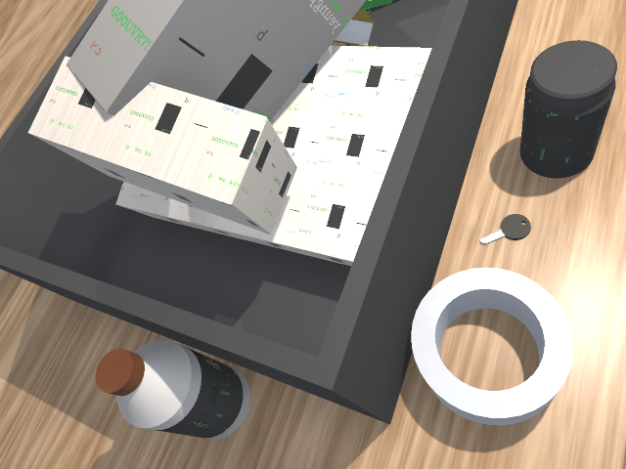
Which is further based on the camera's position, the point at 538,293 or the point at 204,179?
the point at 538,293

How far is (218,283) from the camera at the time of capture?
501 millimetres

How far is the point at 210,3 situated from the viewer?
31.6 centimetres

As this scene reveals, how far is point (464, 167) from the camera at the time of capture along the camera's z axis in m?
0.453

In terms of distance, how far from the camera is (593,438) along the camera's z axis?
0.340 metres

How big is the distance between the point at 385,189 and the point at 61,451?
0.429 m

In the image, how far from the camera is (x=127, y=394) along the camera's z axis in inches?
12.72

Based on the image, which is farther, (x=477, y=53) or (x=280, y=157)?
(x=477, y=53)

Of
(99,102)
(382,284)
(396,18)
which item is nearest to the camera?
(382,284)

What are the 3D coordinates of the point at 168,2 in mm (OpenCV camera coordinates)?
(-94, -151, 305)

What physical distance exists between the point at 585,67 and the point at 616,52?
0.572ft

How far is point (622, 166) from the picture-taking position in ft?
1.384

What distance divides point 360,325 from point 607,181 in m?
0.300

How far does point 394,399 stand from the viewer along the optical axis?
38.3 cm

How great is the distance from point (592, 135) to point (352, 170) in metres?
0.196

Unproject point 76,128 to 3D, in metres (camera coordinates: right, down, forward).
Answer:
(-0.166, -0.075, 0.331)

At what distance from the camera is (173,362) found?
1.141ft
